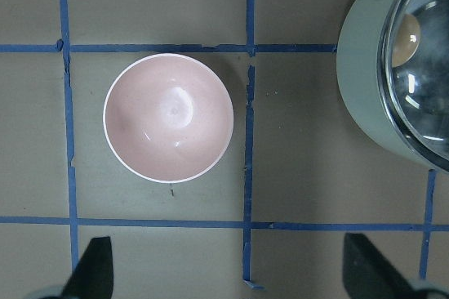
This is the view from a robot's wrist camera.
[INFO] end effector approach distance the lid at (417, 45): 25.2 centimetres
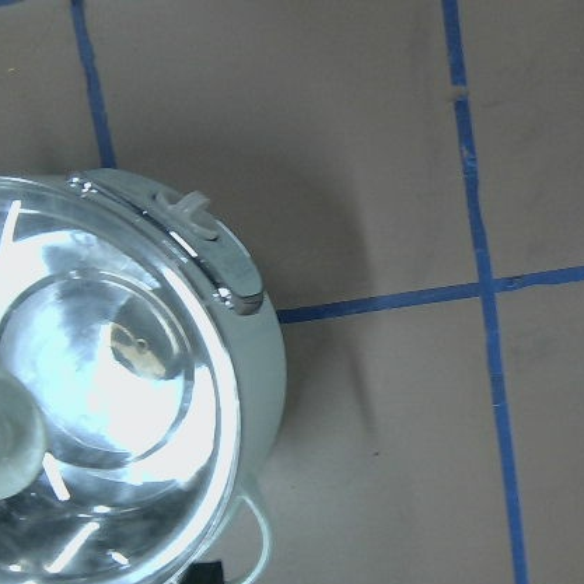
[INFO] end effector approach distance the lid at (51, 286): 25.9 centimetres
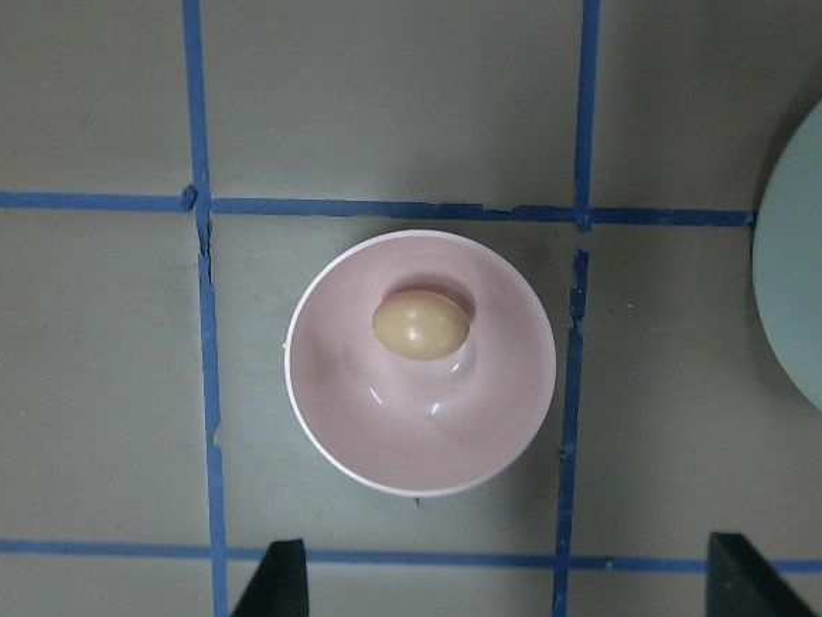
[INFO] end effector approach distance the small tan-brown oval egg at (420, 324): 22.7 centimetres
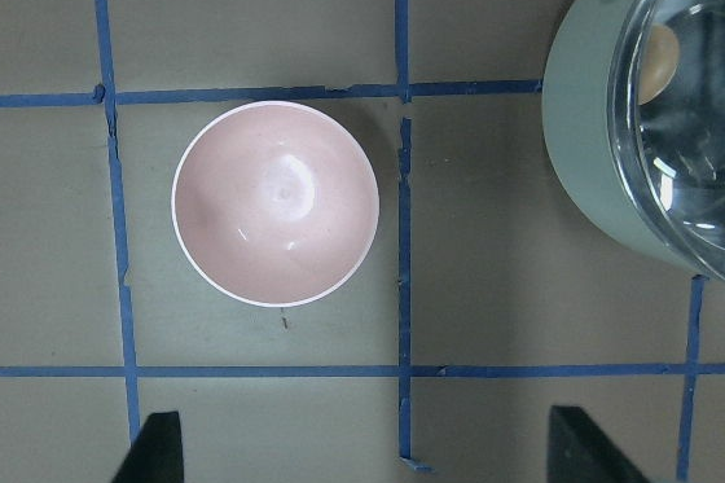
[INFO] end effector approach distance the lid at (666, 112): 28.5 centimetres
